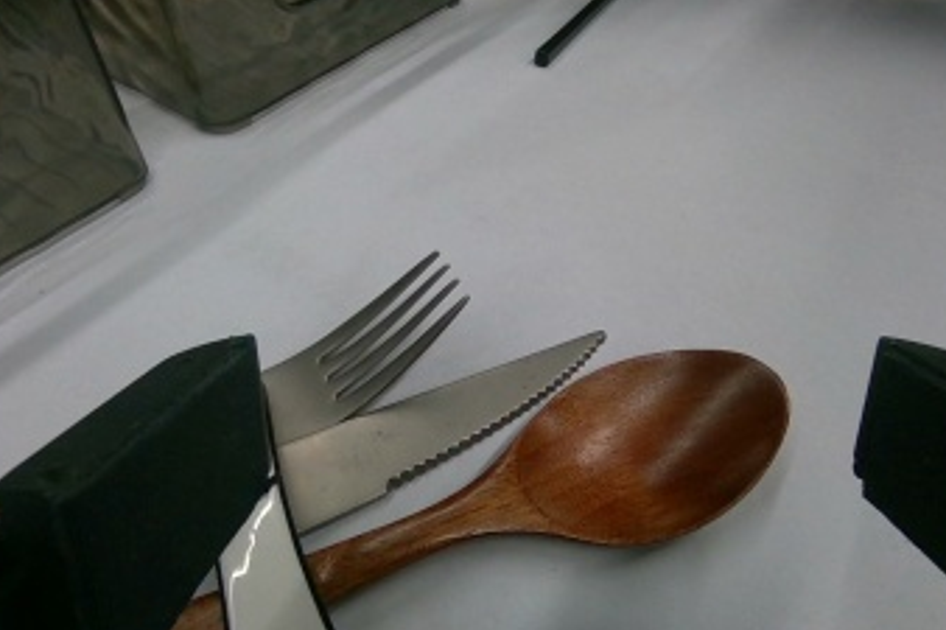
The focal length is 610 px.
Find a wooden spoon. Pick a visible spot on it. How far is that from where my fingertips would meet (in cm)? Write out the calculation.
Where the fingertips would meet: at (561, 351), depth ≈ 11.2 cm
Wooden spoon: at (642, 443), depth ≈ 13.6 cm
Ahead = object depth - fingertip depth = 13.6 - 11.2 = 2.4 cm
Right of the fingertips ≈ 2.0 cm
Down from the fingertips ≈ 2.2 cm
Distance = √(ahead² + right² + down²) = √(2.4² + 2.0² + 2.2²) = 3.8 cm
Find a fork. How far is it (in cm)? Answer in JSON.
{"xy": [365, 354], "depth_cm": 15.5}
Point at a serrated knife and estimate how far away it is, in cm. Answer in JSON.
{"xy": [449, 432], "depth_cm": 14.2}
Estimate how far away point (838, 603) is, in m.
0.128
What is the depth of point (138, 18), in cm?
18.4
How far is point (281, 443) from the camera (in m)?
0.135
